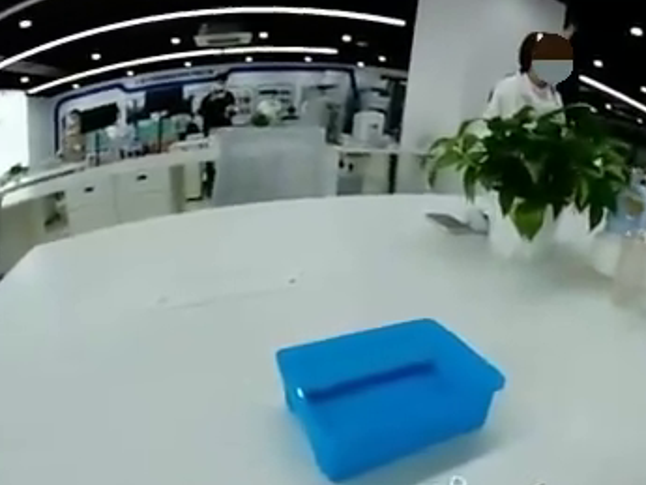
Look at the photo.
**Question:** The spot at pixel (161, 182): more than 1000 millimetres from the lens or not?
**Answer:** Yep.

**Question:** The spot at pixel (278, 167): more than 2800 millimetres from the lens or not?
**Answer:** Nope.

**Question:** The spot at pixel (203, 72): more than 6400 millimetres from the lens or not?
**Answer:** Nope.

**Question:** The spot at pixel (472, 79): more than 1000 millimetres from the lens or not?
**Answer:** Yep.

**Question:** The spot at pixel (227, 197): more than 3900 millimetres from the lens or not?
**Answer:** Nope.

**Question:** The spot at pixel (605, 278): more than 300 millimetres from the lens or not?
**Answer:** Yep.

